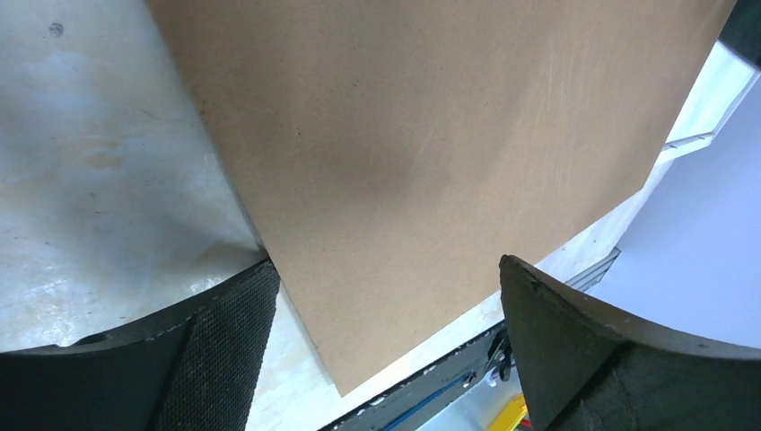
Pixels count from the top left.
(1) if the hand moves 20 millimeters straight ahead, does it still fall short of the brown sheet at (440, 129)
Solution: Yes.
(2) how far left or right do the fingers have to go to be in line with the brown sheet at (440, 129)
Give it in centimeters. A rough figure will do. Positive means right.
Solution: +2
